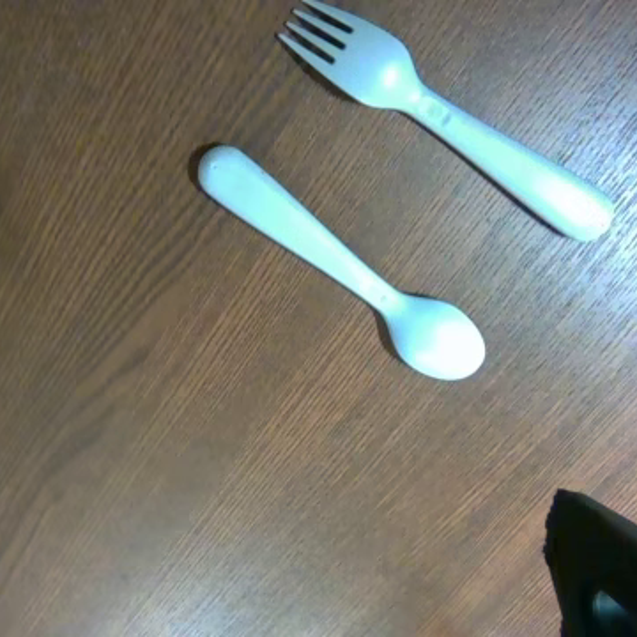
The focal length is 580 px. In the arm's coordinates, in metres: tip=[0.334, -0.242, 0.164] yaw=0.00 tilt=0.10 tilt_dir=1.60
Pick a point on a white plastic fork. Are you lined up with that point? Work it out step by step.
White plastic fork: at (441, 107)
Spot straight below the gripper: (244, 268)
Gap right in the image ≈ 0.079 m
Gap up in the image ≈ 0.068 m
Image right, in the arm's axes = (cos(yaw), sin(yaw)) = (cos(0.00), sin(0.00)) = (1.000, 0.000)
Image up, in the arm's axes = (-sin(yaw), cos(yaw)) = (0.000, 1.000)
Move = gap right × image right + gap up × image up = 0.079 × (1.000, 0.000) + 0.068 × (0.000, 1.000) = (0.079, 0.068) m
Goal = tip + move = (0.334, -0.242) + (0.079, 0.068) = (0.413, -0.174) m
Distance to move = √(0.079² + 0.068²) = 0.104 m
Lined up (within 0.02 m)? 0.104 ≥ 0.02, so no
